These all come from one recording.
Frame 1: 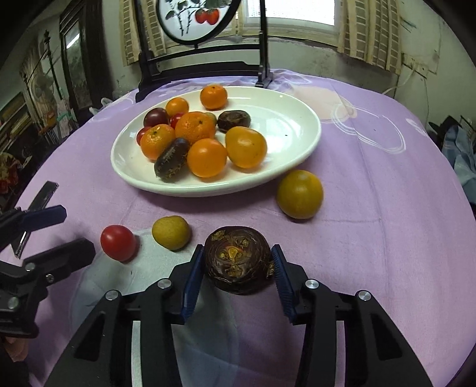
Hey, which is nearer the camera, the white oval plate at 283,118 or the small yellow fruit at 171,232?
The small yellow fruit is nearer.

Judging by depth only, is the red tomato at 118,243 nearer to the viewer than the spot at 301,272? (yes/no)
no

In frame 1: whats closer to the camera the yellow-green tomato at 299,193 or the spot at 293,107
It's the yellow-green tomato at 299,193.

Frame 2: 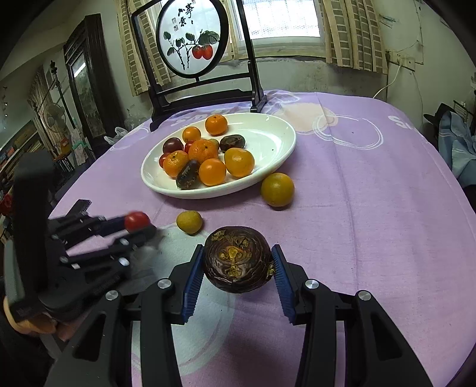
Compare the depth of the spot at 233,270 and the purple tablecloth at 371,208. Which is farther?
That would be the purple tablecloth at 371,208.

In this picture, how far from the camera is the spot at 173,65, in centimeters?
Maybe 44.1 cm.

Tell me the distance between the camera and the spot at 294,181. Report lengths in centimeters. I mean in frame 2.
It's about 23.0 cm away.

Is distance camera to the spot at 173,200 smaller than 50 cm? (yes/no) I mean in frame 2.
yes

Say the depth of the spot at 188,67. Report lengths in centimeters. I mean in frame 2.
The depth is 42.0 cm.

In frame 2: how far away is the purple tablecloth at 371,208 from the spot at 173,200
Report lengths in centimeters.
About 25.6 cm apart.

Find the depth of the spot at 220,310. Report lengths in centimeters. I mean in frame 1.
Its depth is about 10.4 cm.

